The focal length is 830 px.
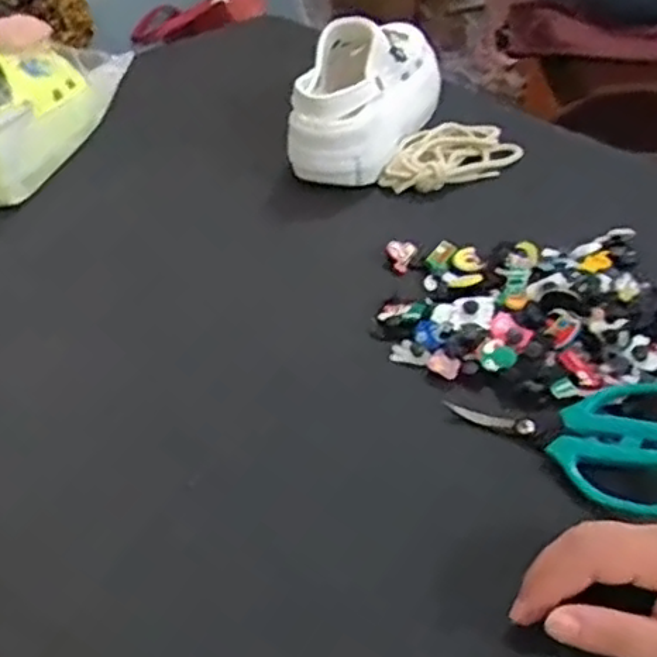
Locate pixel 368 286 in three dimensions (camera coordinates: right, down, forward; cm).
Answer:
(3.3, -3.4, 67.4)

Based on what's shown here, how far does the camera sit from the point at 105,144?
33.38 inches

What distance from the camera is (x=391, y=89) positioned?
795 millimetres

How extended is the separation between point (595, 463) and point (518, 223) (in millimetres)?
352

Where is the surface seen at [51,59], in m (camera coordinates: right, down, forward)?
(-0.303, -0.294, 0.908)

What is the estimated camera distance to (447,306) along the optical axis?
60.2cm

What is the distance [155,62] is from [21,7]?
39.9cm

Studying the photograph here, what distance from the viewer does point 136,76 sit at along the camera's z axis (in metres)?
0.910

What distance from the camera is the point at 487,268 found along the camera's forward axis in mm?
630

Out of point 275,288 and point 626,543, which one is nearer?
point 626,543

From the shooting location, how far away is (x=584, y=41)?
218.8 centimetres

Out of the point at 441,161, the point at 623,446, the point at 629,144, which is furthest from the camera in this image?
the point at 629,144

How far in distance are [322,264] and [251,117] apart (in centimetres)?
15.9

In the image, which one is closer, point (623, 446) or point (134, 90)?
point (623, 446)

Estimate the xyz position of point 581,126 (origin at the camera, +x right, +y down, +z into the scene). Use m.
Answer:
(0.607, -0.486, 1.976)

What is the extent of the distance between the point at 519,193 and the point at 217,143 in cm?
29.0

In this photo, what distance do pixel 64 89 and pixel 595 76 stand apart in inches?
60.08

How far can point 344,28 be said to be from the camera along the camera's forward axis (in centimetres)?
80.3

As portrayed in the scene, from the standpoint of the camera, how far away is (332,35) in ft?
2.697

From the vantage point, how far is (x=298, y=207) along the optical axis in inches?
31.37

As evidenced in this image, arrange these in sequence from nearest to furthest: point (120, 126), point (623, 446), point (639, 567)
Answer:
point (639, 567) < point (623, 446) < point (120, 126)

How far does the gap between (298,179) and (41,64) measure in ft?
1.093

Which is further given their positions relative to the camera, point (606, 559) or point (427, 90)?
point (427, 90)
